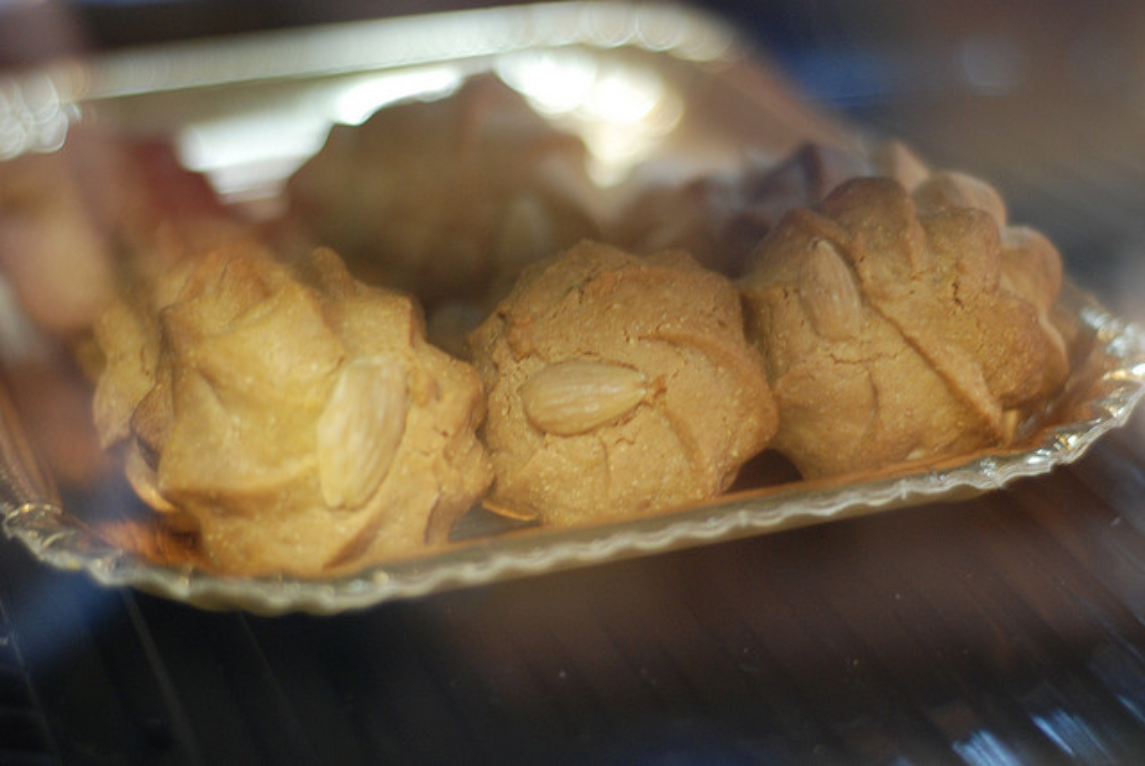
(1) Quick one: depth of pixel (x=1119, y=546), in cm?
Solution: 25.5 cm
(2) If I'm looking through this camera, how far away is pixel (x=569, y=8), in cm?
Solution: 41.3 cm
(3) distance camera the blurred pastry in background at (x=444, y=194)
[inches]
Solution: 11.0 in
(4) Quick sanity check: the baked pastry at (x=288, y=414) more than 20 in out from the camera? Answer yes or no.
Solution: No
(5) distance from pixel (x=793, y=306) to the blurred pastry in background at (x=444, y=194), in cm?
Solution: 6.9 cm
